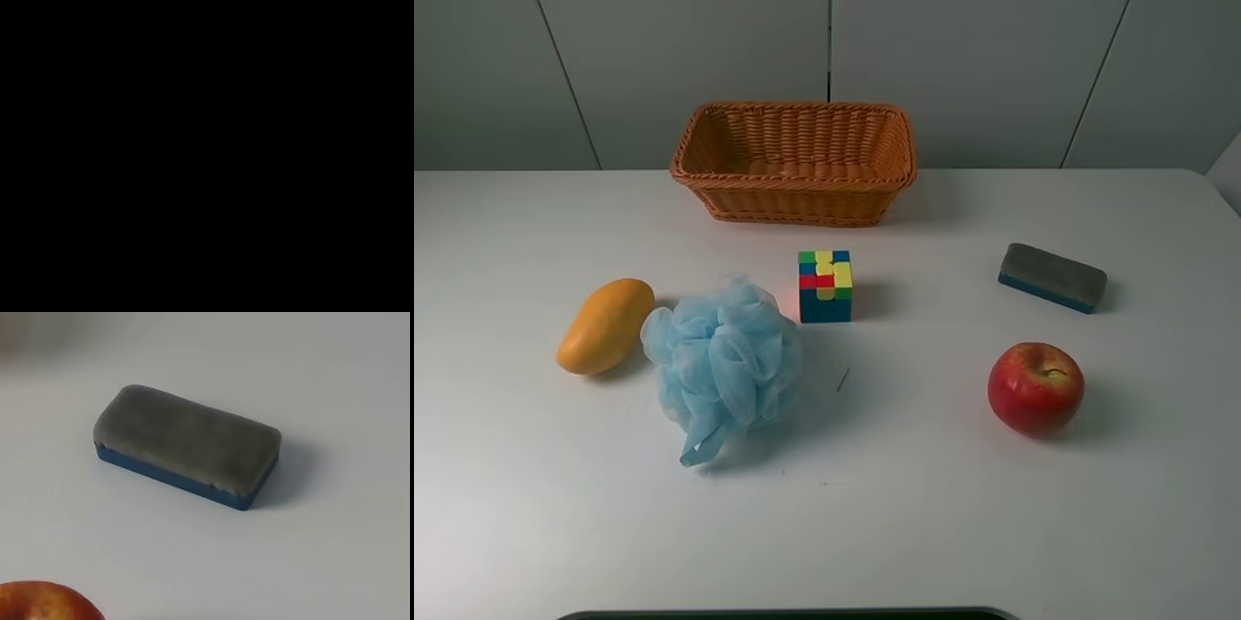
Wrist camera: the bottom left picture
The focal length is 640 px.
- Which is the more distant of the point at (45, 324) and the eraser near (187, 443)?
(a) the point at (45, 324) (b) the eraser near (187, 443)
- (a) the point at (45, 324)
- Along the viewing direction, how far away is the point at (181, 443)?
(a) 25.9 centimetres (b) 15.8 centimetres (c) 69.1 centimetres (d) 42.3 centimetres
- (d) 42.3 centimetres
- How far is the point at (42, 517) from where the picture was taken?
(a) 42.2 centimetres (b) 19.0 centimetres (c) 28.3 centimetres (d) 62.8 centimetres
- (a) 42.2 centimetres
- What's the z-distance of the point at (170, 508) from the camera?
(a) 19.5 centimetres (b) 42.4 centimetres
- (b) 42.4 centimetres
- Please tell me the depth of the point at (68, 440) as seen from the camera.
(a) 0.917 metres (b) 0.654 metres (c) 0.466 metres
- (c) 0.466 metres
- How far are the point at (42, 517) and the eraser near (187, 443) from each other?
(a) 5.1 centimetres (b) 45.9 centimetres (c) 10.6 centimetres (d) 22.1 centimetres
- (c) 10.6 centimetres
